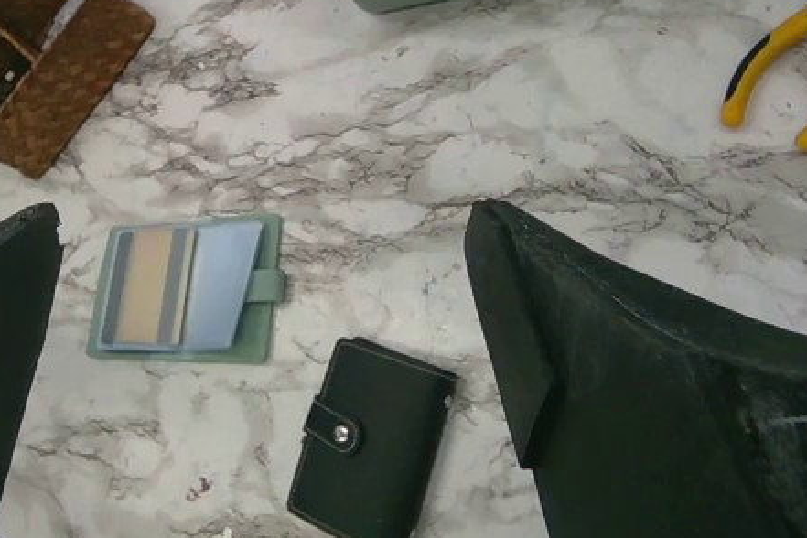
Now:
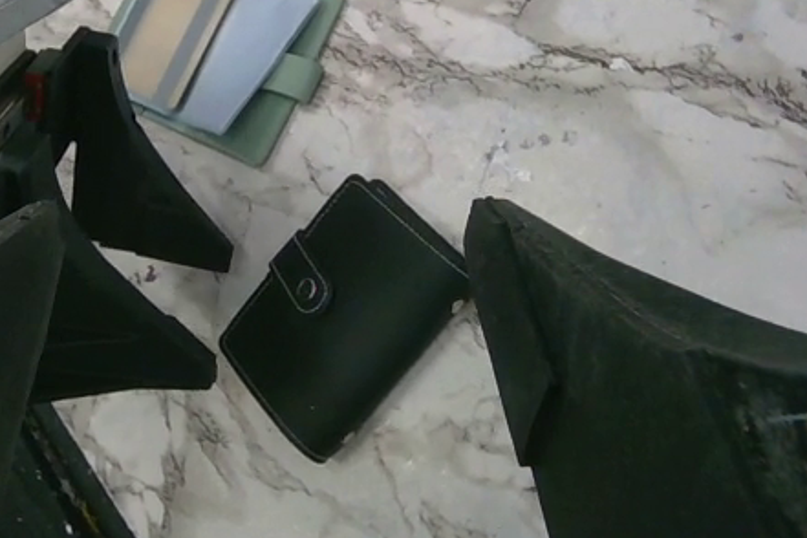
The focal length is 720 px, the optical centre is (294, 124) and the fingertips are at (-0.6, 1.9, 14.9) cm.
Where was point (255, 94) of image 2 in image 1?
[242, 308]
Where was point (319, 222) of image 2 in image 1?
[328, 383]
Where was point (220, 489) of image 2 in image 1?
out of view
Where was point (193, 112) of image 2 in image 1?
[195, 339]
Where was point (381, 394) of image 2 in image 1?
[422, 490]
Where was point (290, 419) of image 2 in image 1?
out of view
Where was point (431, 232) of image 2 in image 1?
[410, 358]
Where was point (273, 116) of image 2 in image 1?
[260, 320]
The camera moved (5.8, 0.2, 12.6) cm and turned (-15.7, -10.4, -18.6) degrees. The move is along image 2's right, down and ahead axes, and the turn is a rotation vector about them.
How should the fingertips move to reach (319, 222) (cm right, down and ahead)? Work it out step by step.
Same point in image 1: (328, 383)
Lens distortion: small
Without the rotation = (328, 383) rotated by (15.7, 10.4, 18.6) degrees = (403, 199)
Parallax in x = 403 − 319 = 84 px
Pixels from centre = 403 − 294 = 109 px
Depth = (focal length × move right − pixels from centre × move ahead) / parallax = (720 × 5.8 − 109 × 12.6) / 84 = (4176 − 1373.4) / 84 = 2802.6 / 84 = 33.4 cm
Right of the camera = (x − centre x) × depth / focal length = (319 − 294) × 33.4 / 720 = 1.2 cm
Down from the camera = (y − centre y) × depth / focal length = (222 − 124) × 33.4 / 720 = 4.5 cm
Offset = (right, down, depth) − fingertips = (1.2, 4.5, 33.4) − (-0.6, 1.9, 14.9) = (1.8, 2.6, 18.5) cm
Would closing now pinch that exact spot? no
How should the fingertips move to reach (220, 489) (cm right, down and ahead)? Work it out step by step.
Same point in image 1: out of view, so can't triangulate
Depth by eye ≈ 33.1 cm
Right of the camera ≈ -3.5 cm
Down from the camera ≈ 17.0 cm
Offset = (right, down, depth) − fingertips = (-3.5, 17.0, 33.1) − (-0.6, 1.9, 14.9) = (-2.9, 15.1, 18.2) cm
Would closing now pinch that exact spot? no
